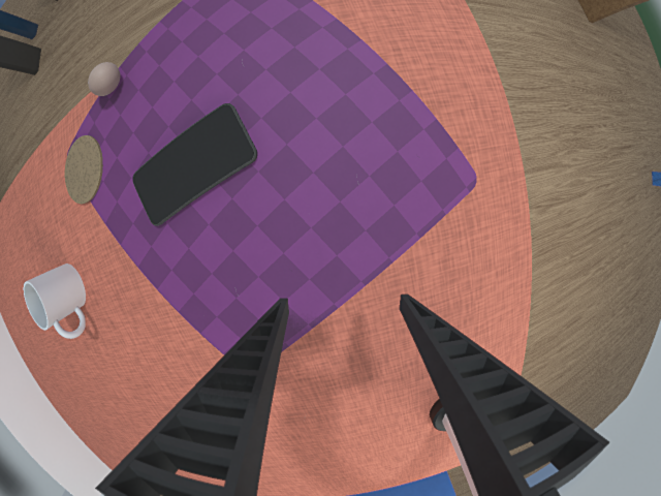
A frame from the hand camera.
From the look of it, the ball at [103, 79] is 16.5 centimeters from the camera.
The mug at [56, 299] has a depth from the camera of 20.2 centimeters.
The coaster at [84, 169] lies at roughly 21.7 centimeters from the camera.
Along the depth axis, the spot at pixel [117, 50] lies beyond the phone at [194, 163] by 50.7 centimeters.
The scene depth at the spot at pixel [353, 456] is 34.5 centimeters.
From where the picture was taken, the spot at pixel [281, 200] is about 24.2 centimeters away.
Straight-line distance, the phone at [194, 163] to the spot at pixel [117, 50]: 143.9 centimeters.
